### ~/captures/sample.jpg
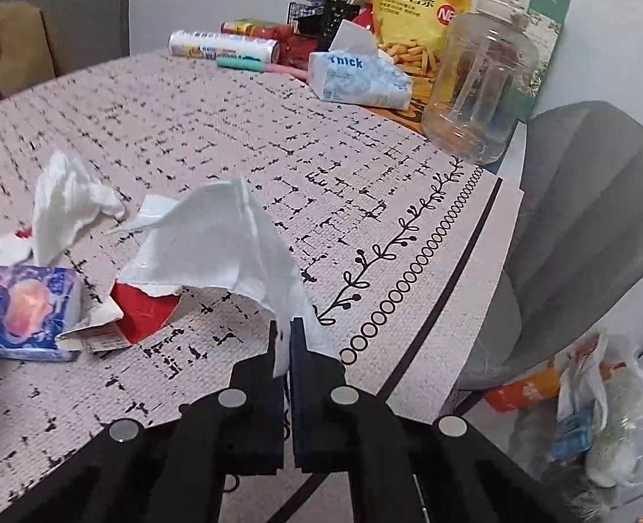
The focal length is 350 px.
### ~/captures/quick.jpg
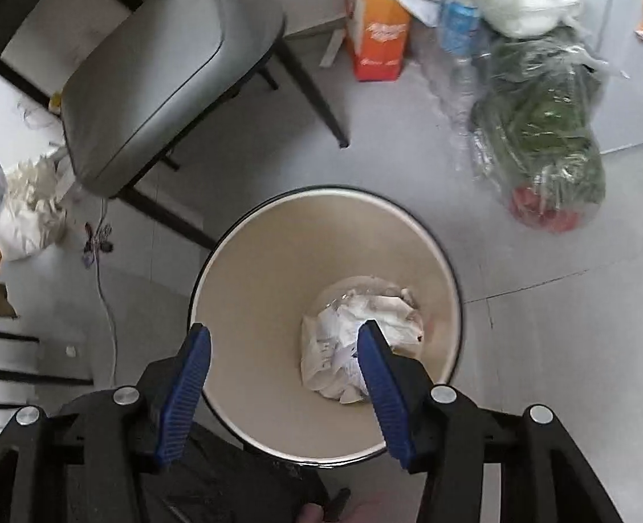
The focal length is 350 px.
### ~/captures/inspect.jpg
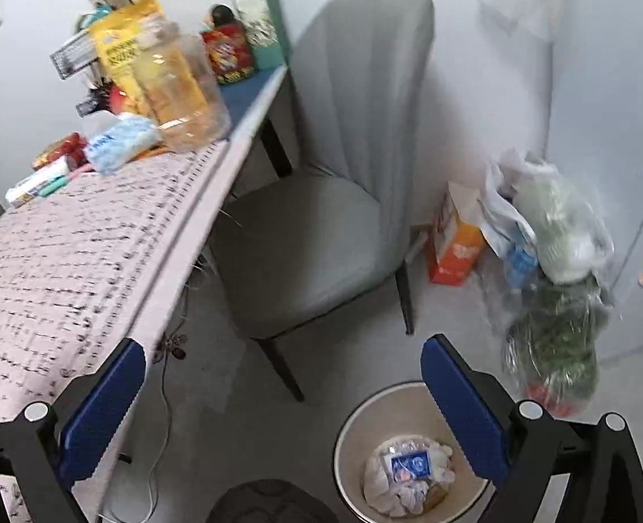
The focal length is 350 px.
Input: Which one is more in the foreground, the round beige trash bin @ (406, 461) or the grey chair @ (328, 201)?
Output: The round beige trash bin sits closer.
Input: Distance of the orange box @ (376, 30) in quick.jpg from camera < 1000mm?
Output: Yes.
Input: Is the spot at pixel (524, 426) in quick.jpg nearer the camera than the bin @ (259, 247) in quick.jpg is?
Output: Yes.
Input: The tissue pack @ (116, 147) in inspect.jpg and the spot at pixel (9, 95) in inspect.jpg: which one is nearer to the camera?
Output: Should be the tissue pack @ (116, 147) in inspect.jpg.
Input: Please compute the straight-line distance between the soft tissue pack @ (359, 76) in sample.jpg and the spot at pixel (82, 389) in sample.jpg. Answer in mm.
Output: Best guess: 459mm.
